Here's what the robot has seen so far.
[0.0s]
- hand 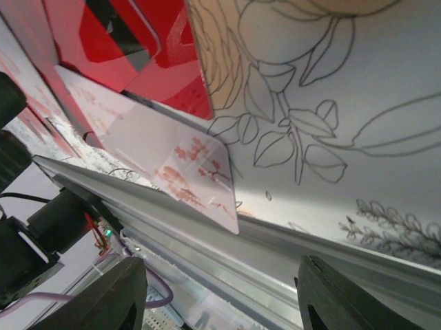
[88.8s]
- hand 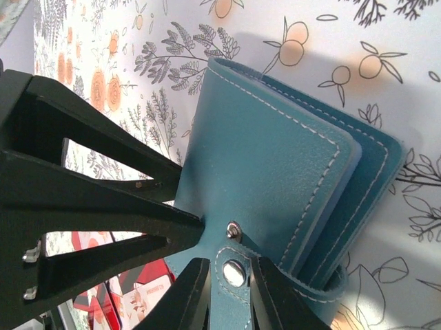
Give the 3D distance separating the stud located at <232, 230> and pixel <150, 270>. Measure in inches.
4.4 inches
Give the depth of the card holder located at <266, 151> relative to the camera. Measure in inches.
3.7 inches
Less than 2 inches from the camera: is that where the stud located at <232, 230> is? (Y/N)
N
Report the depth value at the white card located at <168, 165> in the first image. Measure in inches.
4.7 inches
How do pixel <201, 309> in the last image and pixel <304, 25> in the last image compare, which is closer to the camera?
pixel <201, 309> in the last image
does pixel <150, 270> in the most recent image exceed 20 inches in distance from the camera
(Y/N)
N
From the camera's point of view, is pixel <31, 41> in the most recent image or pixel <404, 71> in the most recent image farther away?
pixel <31, 41> in the most recent image
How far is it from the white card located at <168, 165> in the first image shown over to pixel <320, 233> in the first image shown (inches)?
2.5 inches
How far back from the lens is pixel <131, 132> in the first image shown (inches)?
4.7 inches
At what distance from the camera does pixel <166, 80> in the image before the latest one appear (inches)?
3.0 inches
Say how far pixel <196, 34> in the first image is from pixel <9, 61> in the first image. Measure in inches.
6.6 inches
